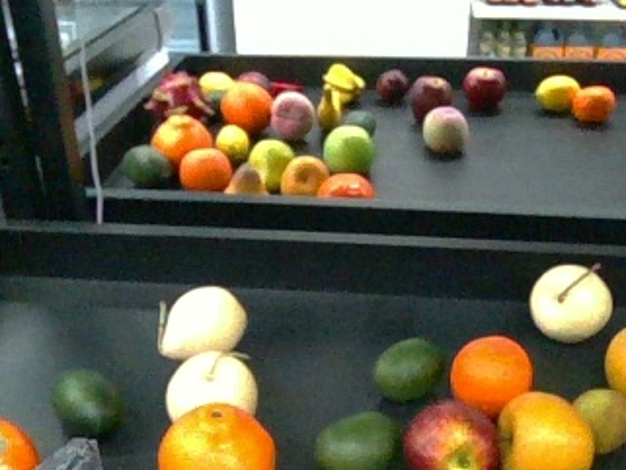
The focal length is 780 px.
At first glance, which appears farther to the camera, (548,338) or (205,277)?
(205,277)

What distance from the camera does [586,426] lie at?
0.63m

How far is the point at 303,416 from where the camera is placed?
0.73 metres

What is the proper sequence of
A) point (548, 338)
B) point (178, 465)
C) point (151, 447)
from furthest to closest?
point (548, 338), point (151, 447), point (178, 465)

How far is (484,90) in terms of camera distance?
5.099 ft

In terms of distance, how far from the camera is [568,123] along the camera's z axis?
1.48 m

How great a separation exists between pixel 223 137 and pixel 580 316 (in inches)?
28.61

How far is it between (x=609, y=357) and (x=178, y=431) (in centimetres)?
42.2

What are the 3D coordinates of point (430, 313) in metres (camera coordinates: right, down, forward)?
(0.136, 0.091, 0.891)

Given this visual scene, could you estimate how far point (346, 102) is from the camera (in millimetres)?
1578

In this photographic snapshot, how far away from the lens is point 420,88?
151.4cm

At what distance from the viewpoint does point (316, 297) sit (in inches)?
36.61

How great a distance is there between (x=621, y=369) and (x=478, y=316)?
0.19 m

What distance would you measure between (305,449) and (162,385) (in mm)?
178

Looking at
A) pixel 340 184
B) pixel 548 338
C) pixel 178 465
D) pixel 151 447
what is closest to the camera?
pixel 178 465

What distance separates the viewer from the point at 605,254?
0.88 m

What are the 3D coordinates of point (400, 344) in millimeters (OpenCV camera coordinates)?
(88, 110, 768)

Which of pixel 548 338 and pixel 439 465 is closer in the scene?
pixel 439 465

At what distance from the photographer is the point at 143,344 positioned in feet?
2.81

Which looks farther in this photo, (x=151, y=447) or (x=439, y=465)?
(x=151, y=447)

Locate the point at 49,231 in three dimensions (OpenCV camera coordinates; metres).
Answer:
(-0.324, -0.003, 0.974)

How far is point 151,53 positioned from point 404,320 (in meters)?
1.15

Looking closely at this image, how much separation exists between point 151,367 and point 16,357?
0.15 meters
